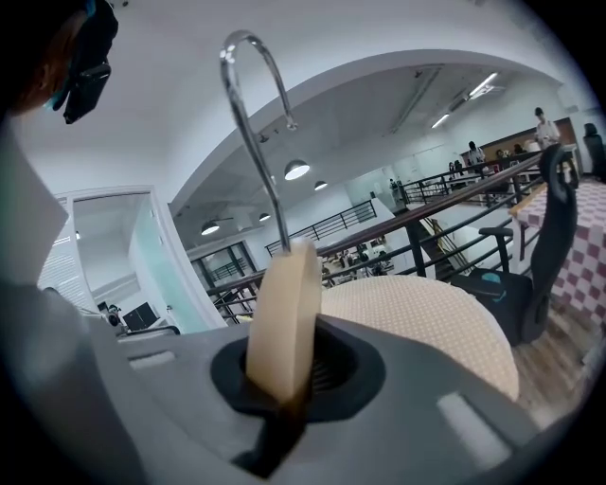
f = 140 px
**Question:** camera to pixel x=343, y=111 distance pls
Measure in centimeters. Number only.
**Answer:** 307.8

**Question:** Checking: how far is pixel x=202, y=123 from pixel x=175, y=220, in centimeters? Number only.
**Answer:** 383.4

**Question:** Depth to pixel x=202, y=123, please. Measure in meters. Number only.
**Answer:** 1.026

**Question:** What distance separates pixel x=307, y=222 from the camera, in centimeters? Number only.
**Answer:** 709.2

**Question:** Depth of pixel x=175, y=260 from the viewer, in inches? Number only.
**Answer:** 48.2

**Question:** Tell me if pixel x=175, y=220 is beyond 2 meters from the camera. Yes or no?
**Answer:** Yes.

